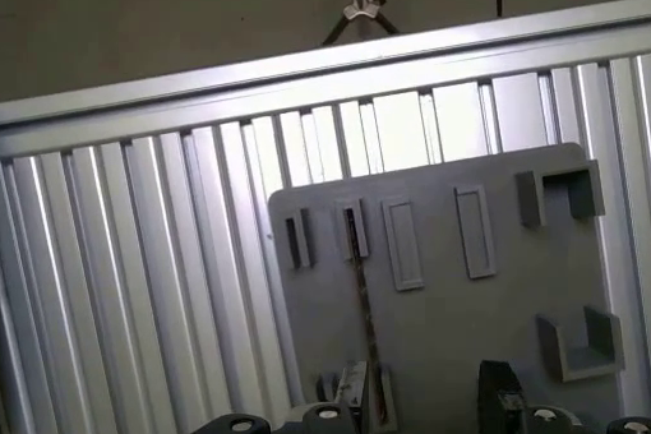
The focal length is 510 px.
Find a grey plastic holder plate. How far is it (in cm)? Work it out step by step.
Position in the image: (479, 248)
Edges: (295, 351), (604, 299)
Size in pixels = √((604 − 295)² + (351 − 299)²) = 313 px
Actual size ≈ 20.6 cm
Depth = focal length × actual size / size in pixels = 510 × 20.6 / 313 = 33.6 cm
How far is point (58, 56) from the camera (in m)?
1.08
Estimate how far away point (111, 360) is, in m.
0.34
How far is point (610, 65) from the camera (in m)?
0.33
